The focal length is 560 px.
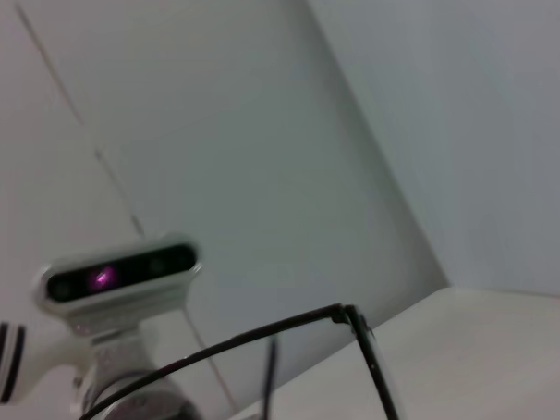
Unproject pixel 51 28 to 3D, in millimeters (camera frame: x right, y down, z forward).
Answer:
(-275, -218, 684)

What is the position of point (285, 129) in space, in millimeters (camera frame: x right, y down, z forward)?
(7, -113, 779)

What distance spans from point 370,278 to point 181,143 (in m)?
0.331

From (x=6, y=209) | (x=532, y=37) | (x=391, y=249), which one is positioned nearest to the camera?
(x=532, y=37)

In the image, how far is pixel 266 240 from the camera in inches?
30.16

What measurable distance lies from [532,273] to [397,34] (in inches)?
12.11

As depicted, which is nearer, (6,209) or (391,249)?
(6,209)

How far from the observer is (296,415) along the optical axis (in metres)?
0.688

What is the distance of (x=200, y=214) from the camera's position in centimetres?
73.7

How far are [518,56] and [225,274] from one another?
0.437 m

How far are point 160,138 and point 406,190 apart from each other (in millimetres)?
347

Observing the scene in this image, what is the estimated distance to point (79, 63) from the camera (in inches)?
27.29

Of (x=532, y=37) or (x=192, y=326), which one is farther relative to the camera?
(x=192, y=326)

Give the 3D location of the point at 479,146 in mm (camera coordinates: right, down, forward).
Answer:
(214, -68, 604)

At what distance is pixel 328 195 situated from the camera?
31.37 inches

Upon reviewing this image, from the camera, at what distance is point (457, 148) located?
2.098ft

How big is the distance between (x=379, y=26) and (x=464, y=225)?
0.866 ft

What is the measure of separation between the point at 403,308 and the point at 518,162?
0.339 m

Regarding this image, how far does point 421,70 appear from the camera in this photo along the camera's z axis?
62.9cm

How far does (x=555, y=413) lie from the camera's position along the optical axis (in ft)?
1.527

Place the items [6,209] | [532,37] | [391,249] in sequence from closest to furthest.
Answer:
[532,37] → [6,209] → [391,249]

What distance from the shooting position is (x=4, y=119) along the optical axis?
0.665 m

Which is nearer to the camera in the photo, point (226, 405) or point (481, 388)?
point (481, 388)
